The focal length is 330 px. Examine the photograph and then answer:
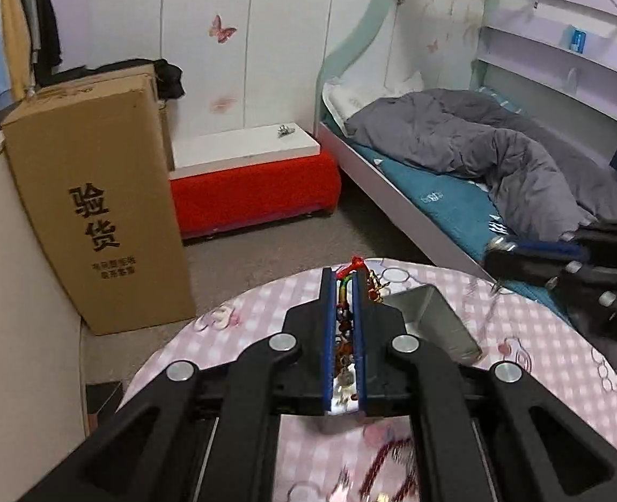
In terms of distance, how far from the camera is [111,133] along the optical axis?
659 millimetres

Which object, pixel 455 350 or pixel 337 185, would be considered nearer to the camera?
pixel 455 350

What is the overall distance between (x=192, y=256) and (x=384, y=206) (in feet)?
2.74

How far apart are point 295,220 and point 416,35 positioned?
1.21 meters

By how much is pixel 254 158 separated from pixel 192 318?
2.232 feet

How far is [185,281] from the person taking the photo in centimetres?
106.0

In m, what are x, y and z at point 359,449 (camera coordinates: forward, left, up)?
(0.250, -0.038, -0.175)

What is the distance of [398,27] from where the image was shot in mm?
1408

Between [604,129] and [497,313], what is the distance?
1598 mm

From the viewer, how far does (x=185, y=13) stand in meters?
1.04

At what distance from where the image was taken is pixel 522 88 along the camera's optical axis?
4.956ft

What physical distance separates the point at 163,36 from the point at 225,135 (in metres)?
0.55

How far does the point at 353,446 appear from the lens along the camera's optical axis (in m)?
0.25

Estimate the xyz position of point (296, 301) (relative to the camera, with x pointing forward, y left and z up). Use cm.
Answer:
(37.4, 1.4, -5.7)

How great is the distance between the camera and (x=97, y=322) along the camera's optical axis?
1.00 metres

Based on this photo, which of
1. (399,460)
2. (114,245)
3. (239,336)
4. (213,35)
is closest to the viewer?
(399,460)

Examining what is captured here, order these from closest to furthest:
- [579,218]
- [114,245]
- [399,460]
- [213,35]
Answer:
1. [399,460]
2. [579,218]
3. [114,245]
4. [213,35]

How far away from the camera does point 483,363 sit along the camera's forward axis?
307 millimetres

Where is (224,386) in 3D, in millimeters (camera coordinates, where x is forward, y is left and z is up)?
(76, 21, -34)

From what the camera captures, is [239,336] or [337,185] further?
[337,185]

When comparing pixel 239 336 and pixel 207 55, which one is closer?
pixel 239 336

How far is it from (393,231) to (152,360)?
1411 mm

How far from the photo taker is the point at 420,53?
155.9 centimetres
